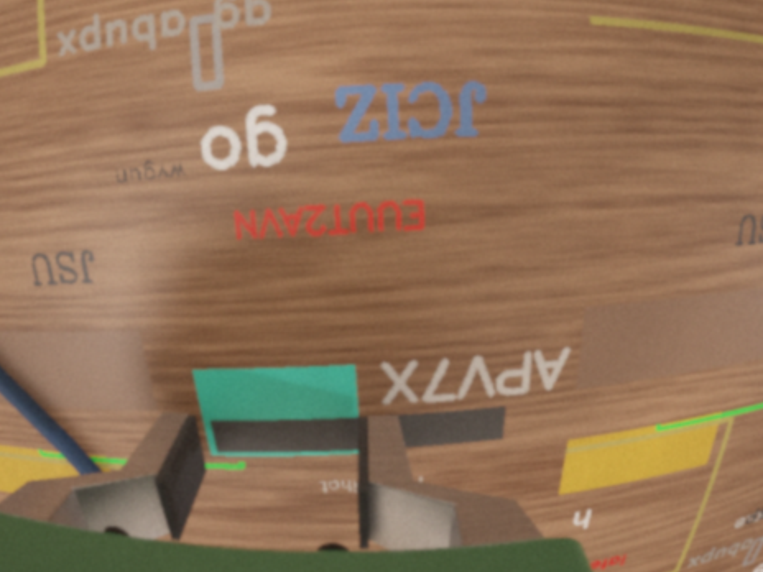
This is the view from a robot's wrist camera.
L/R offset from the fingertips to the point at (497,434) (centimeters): right by 6
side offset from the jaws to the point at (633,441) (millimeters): right by 98
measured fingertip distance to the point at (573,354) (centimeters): 8
